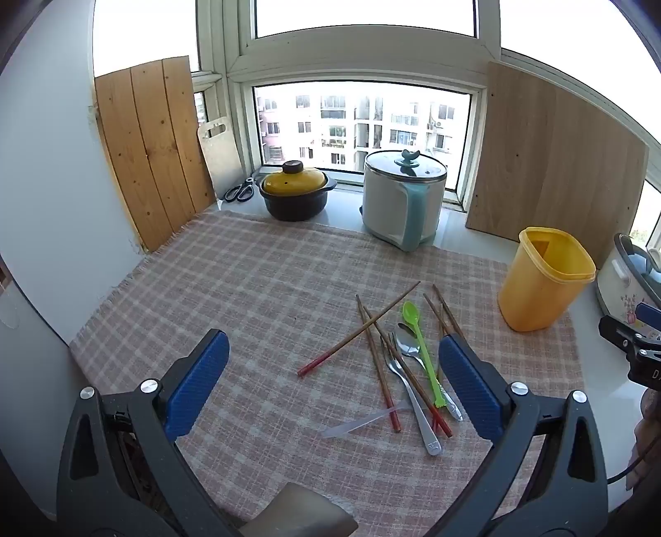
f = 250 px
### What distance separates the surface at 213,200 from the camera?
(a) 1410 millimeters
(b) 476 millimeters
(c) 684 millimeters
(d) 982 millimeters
(c) 684 millimeters

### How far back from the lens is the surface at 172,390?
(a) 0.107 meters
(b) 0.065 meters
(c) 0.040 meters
(b) 0.065 meters

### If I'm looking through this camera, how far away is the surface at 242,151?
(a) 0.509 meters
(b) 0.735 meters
(b) 0.735 meters

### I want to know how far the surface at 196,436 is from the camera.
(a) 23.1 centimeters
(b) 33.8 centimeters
(a) 23.1 centimeters

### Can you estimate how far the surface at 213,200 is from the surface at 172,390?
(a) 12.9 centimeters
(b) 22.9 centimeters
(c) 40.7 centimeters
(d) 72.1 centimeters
(d) 72.1 centimeters

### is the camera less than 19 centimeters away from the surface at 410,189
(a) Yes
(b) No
(b) No

